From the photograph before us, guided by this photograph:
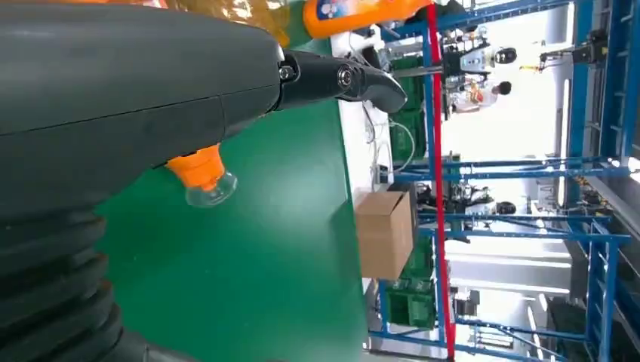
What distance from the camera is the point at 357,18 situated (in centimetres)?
67.3

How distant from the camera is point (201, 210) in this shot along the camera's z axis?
1.424 ft
